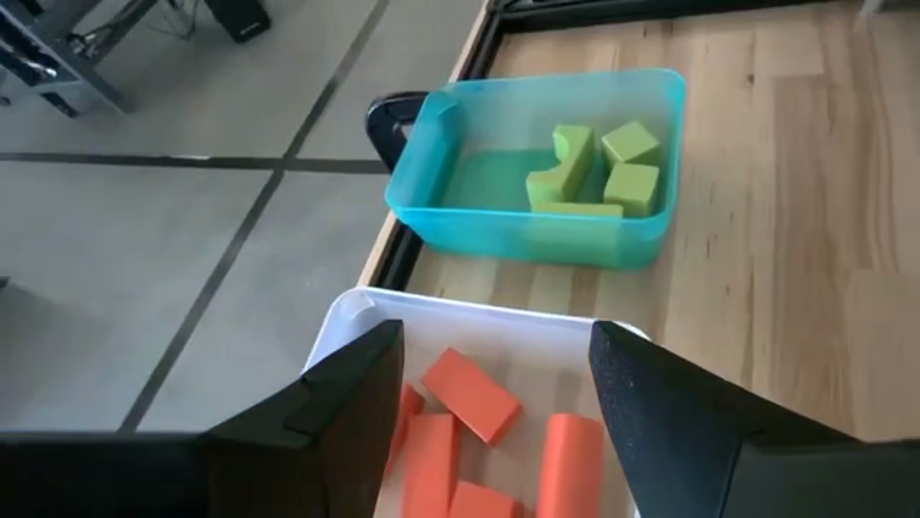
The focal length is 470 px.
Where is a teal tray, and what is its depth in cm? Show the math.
Pixel: (430, 158)
Edges: (525, 259), (542, 76)
Apparent size = √((542 − 525)² + (259 − 76)²) = 184 px
Actual size ≈ 13.7 cm
Distance = focal length × actual size ÷ apparent size = 470 × 13.7 ÷ 184 = 35.0 cm
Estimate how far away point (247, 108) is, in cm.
235.6
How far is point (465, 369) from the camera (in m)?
0.288
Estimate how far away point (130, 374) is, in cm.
159.7
